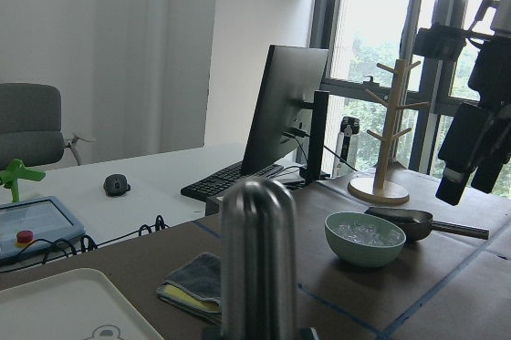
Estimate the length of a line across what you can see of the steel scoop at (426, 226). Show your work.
Physical span ≈ 4.8 cm
Edges: (425, 236), (428, 212)
Apparent span = √((428 - 425)² + (236 - 212)²) = 24 px
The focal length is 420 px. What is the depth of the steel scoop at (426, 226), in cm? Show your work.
Distance = focal length · physical span / apparent span = 420 · 4.8 / 24 = 84.0 cm
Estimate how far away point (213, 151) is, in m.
1.661
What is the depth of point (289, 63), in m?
1.049
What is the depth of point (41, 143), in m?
2.130
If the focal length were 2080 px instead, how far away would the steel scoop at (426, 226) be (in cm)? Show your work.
Distance = focal length · physical span / apparent span = 2080 · 4.8 / 24 = 416.0 cm
